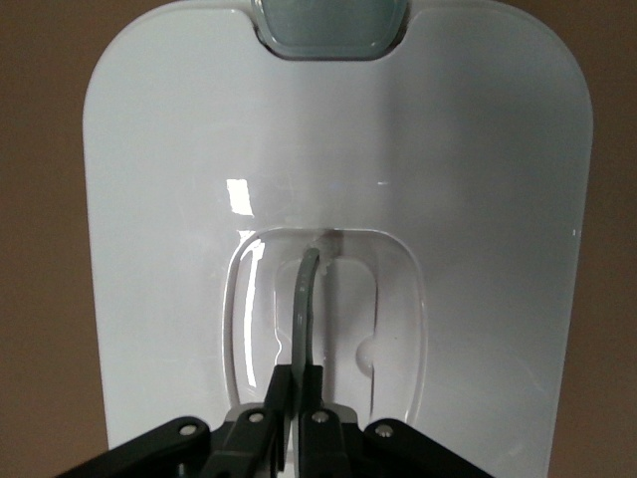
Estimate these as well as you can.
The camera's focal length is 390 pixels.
Is it the spot at (607, 68) or the spot at (424, 447) that's farther from the camera?
The spot at (607, 68)
I need to know which of the spot at (442, 34) and the spot at (156, 317) is farther from the camera.
The spot at (156, 317)
How far into the scene is the spot at (530, 82), counting from the camera, in cm? Spell it out.
Seventeen centimetres
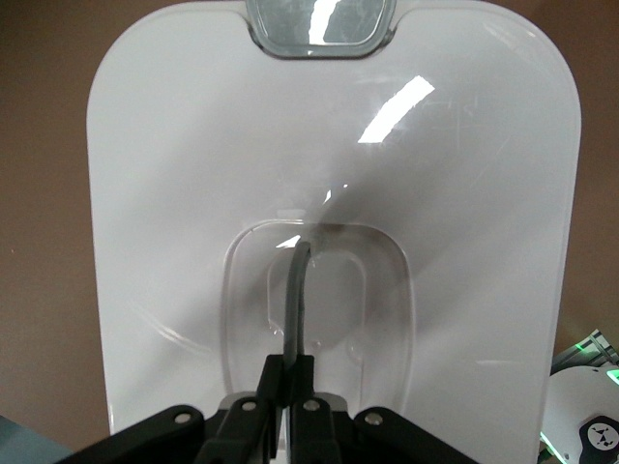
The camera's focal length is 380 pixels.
How far into the scene is the spot at (33, 151), counting from the camera, in cm? Spell it out.
Forty-one centimetres
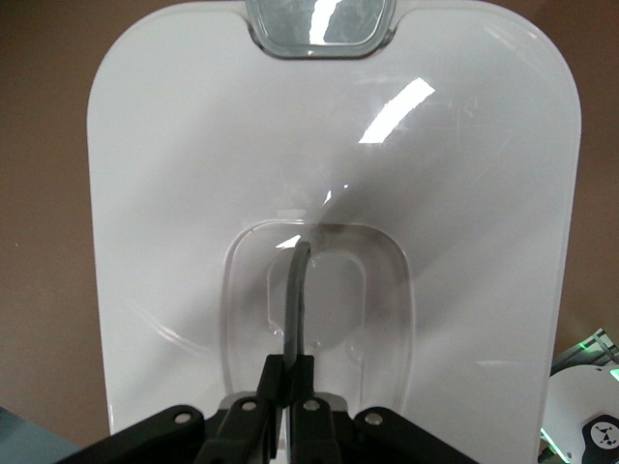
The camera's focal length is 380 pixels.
How far into the scene is the spot at (189, 164), counting from the camera, in cm? Spell it out.
Eighteen centimetres
